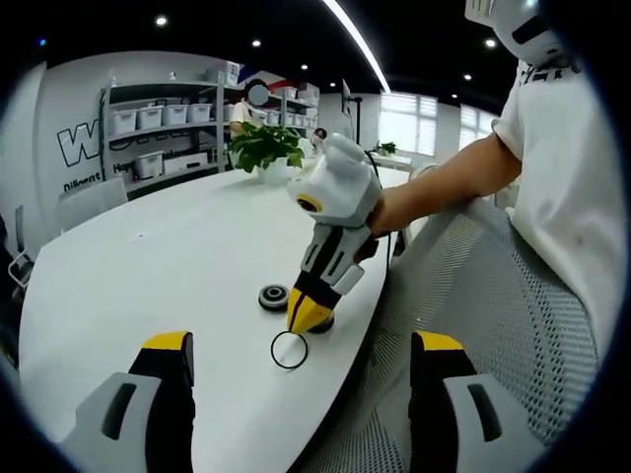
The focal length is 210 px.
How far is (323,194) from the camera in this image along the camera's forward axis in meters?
0.176

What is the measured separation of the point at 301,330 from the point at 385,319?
0.136 m

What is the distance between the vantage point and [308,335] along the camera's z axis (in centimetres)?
23.5

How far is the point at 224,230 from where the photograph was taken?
19.27 inches

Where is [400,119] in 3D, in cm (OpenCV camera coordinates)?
(245.0, -323.9, 457.3)

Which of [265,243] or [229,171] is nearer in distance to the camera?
[265,243]

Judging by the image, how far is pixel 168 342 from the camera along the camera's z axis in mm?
76

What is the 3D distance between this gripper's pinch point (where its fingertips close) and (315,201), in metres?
0.117

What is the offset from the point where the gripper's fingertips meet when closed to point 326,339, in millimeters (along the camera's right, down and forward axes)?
(17, 61, 115)

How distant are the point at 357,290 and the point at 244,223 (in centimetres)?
35.2

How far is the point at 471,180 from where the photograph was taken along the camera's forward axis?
214 millimetres

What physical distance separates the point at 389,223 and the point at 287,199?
0.537 metres

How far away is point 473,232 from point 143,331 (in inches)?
17.74

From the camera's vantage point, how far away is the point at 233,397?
0.501ft

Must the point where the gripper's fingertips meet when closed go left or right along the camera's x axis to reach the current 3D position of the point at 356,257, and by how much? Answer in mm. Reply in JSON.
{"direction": "right", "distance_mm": 40}

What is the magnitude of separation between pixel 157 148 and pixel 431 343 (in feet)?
9.869

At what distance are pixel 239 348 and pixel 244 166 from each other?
2.806 ft

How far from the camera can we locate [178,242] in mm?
421

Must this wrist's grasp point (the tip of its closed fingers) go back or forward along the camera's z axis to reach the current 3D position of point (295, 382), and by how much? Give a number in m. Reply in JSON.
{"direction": "forward", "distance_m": 0.062}

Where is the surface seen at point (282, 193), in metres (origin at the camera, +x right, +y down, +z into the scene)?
(-0.108, -0.180, 0.799)

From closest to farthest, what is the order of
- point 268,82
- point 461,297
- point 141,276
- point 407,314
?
point 461,297
point 407,314
point 141,276
point 268,82

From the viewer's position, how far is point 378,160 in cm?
335.7

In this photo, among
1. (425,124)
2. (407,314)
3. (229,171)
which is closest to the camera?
(407,314)

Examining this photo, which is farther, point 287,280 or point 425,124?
point 425,124

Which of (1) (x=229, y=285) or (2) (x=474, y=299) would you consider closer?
(2) (x=474, y=299)

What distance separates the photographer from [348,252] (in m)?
0.193

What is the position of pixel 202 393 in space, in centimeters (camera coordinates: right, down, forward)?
(-11.0, 15.8, 14.9)
